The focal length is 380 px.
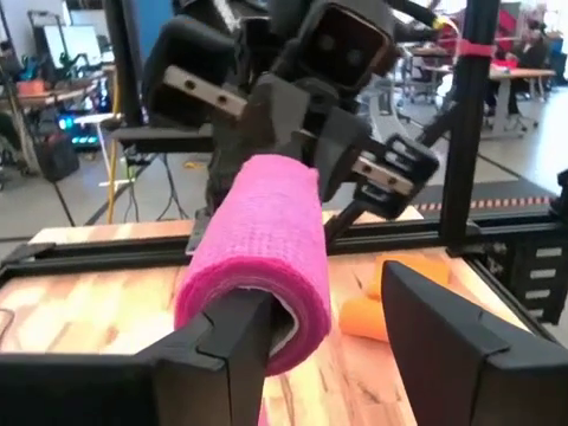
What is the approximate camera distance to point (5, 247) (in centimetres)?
252.3

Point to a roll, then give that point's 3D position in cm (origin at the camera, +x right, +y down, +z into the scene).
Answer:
(264, 251), at (-0.5, 0.9, 9.4)

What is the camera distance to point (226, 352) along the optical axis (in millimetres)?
60

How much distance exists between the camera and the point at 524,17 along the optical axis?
4.06 meters

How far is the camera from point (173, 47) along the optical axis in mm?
236

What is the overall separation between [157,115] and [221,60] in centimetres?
5.3

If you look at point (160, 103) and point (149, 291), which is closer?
point (160, 103)

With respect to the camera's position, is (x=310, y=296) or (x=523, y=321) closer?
(x=310, y=296)

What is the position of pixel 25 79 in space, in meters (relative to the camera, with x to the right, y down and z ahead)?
(-2.406, -1.238, 3.616)

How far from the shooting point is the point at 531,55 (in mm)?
4063

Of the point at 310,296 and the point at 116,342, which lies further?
the point at 116,342

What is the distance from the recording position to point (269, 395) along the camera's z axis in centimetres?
39.0

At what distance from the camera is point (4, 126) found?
3514 mm

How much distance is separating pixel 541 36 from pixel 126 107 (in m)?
4.68

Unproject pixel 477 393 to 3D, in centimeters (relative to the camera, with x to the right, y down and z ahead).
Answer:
(3.1, 2.9, 5.9)

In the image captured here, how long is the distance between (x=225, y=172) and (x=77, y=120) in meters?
3.90

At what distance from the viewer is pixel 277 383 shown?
15.89 inches

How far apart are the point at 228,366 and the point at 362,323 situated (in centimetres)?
41.7
